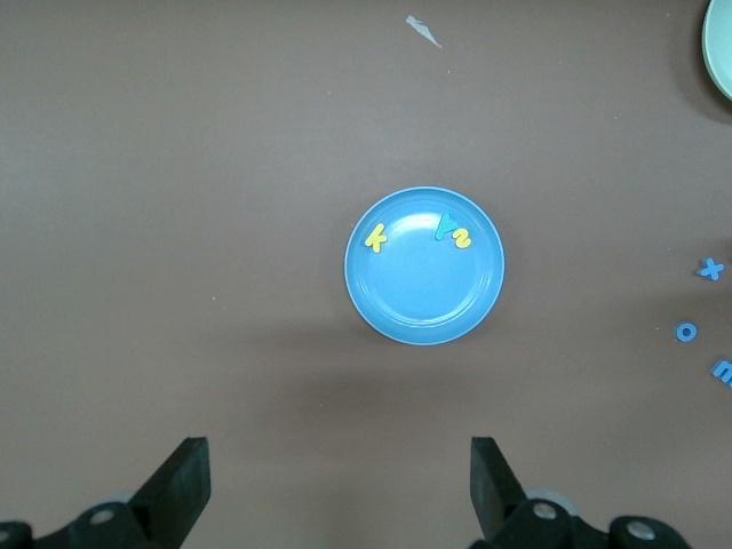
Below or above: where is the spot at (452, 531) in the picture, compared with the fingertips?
Below

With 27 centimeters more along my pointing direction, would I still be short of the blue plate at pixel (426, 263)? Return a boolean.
True

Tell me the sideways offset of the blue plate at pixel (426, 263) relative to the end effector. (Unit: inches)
right: 3.2

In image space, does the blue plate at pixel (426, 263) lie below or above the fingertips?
Above

